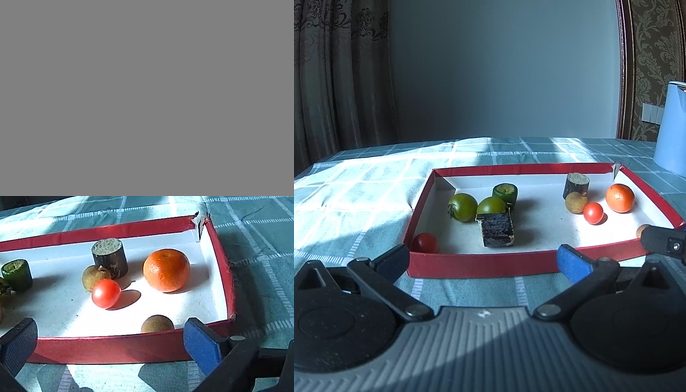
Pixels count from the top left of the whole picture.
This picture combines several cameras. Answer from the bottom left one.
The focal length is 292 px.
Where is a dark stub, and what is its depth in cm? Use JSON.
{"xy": [109, 258], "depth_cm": 29.3}
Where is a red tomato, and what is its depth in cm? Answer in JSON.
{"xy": [106, 294], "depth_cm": 25.9}
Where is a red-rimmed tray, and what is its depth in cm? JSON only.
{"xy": [115, 350], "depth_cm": 19.2}
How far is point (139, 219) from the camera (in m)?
0.457
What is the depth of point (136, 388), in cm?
18.2
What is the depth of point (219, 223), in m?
0.388
